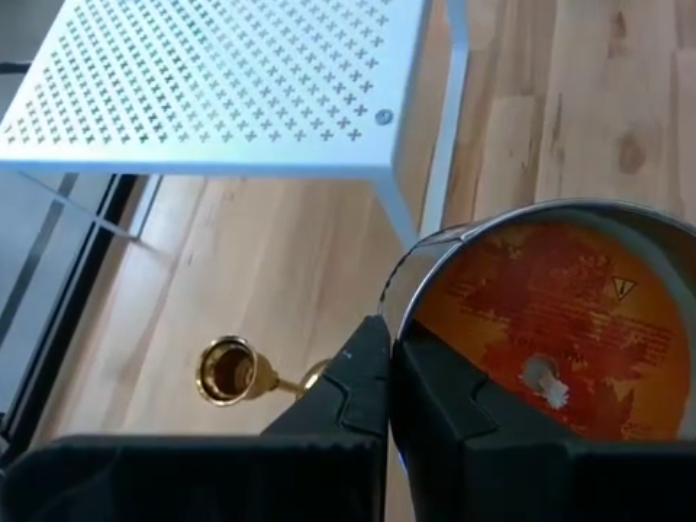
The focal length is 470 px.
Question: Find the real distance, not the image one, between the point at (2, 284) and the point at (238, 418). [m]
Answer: Roughly 1.85 m.

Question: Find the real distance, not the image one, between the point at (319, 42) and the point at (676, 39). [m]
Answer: Roughly 0.31 m.

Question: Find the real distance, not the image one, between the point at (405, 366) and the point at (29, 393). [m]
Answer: Roughly 0.47 m.

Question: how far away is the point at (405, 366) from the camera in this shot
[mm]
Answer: Roughly 84 mm.

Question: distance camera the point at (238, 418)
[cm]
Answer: Roughly 37 cm.

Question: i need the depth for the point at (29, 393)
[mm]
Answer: Roughly 426 mm.

